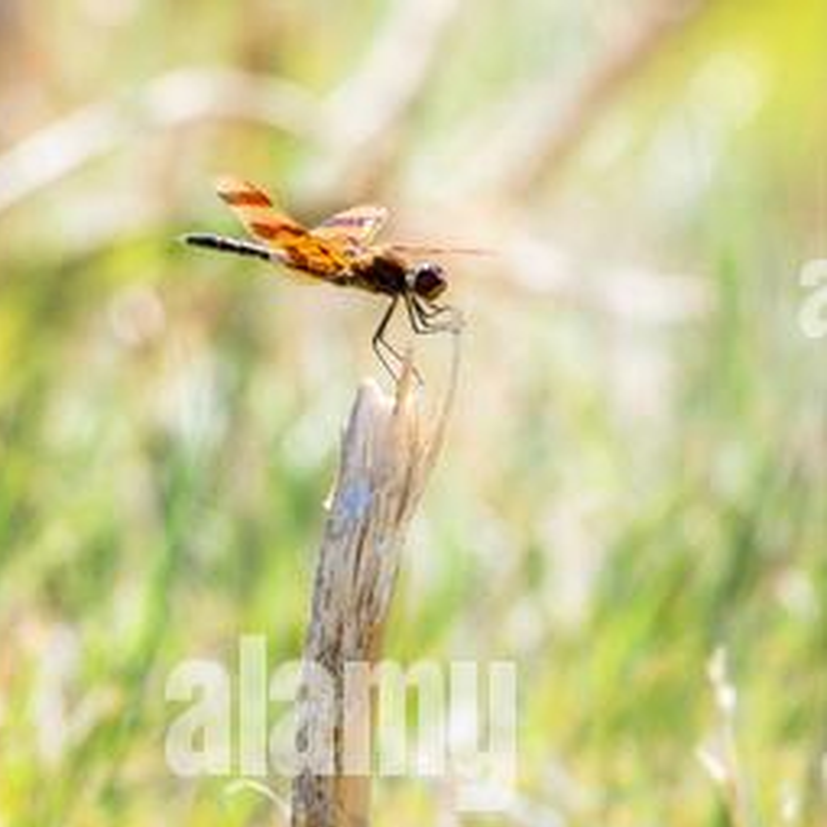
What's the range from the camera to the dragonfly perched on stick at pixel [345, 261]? Somewhere near 556 mm.
